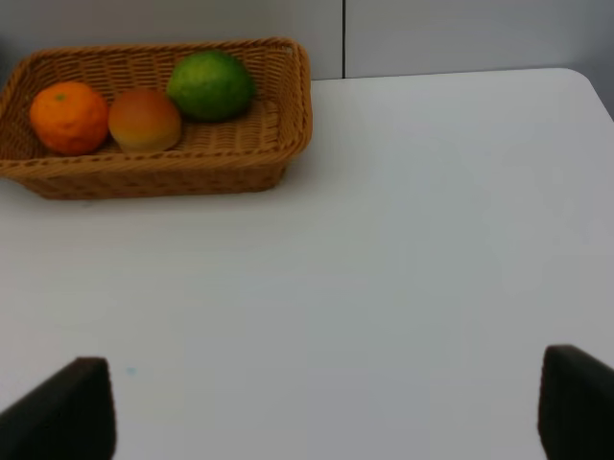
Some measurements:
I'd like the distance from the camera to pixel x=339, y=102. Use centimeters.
63.4

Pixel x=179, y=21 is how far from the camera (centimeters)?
60.4

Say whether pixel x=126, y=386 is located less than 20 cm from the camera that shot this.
no

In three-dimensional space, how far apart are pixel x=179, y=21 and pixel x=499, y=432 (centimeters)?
48.8

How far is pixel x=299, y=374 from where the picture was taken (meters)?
0.413

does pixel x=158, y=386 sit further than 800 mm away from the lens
no

